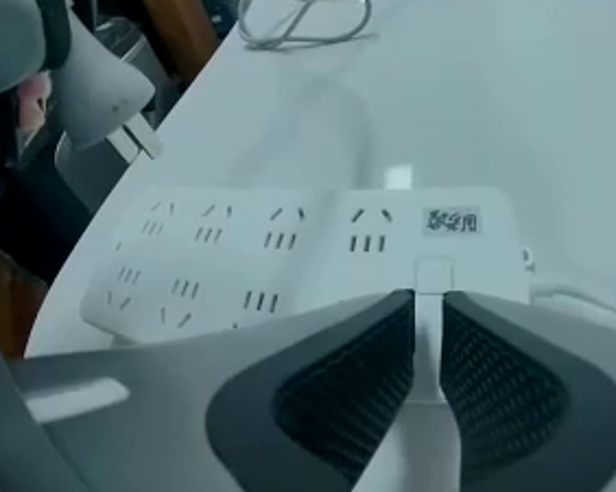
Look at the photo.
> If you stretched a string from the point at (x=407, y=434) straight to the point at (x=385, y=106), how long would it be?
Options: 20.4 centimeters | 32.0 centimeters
20.4 centimeters
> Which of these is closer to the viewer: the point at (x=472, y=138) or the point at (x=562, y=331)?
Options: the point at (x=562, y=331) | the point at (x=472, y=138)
the point at (x=562, y=331)
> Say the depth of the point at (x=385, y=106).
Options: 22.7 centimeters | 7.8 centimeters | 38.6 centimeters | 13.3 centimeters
22.7 centimeters
